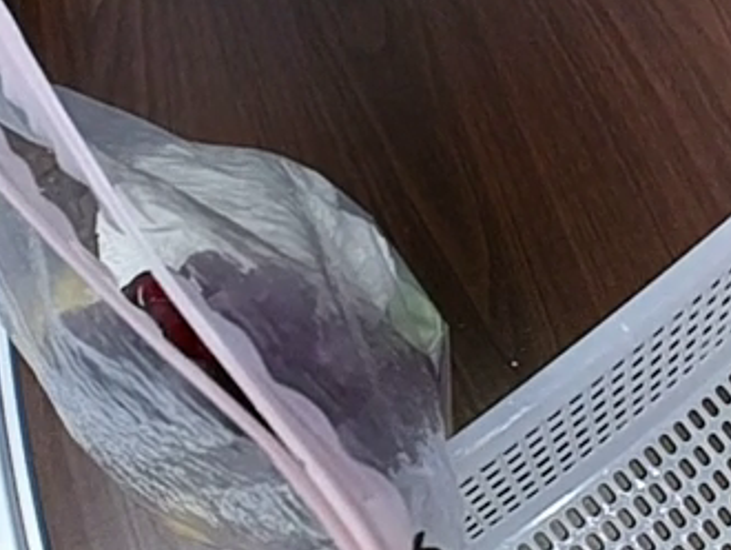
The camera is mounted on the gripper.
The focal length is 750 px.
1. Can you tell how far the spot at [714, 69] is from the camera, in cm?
41 cm
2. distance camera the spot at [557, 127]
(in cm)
41 cm
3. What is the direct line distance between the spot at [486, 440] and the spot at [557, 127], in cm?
22 cm
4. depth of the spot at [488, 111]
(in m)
0.42 m
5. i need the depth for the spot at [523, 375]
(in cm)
37 cm
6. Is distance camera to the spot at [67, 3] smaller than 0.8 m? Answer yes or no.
Yes
